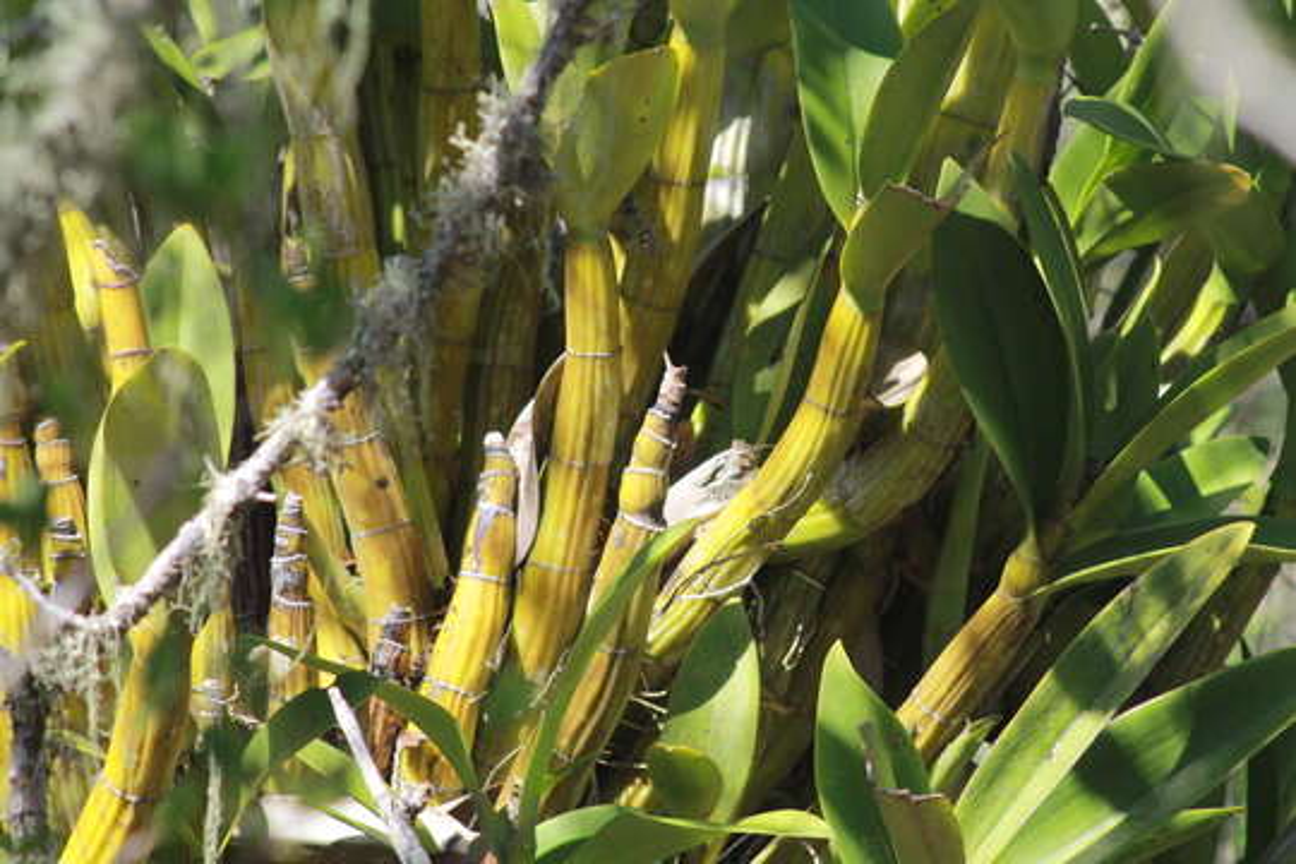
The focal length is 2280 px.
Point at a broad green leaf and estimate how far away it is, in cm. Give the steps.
Location: (1064, 306)
Endpoints: (1023, 162), (1074, 488)
Apparent span = √((1074 - 1023)² + (488 - 162)²) = 330 px
Real span ≈ 14.0 cm
Distance = focal length × real span / apparent span = 2280 × 14.0 / 330 = 96.7 cm
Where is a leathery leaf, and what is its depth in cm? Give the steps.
Location: (150, 466)
Endpoints: (109, 596), (183, 354)
Apparent span = √((183 - 109)² + (596 - 354)²) = 253 px
Real span ≈ 9.7 cm
Distance = focal length × real span / apparent span = 2280 × 9.7 / 253 = 87.4 cm
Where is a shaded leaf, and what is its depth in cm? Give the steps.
Location: (1004, 351)
Endpoints: (963, 214), (1047, 512)
Apparent span = √((1047 - 963)² + (512 - 214)²) = 310 px
Real span ≈ 13.3 cm
Distance = focal length × real span / apparent span = 2280 × 13.3 / 310 = 97.8 cm
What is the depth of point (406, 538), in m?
1.022
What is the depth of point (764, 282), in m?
1.110
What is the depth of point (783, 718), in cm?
107.8
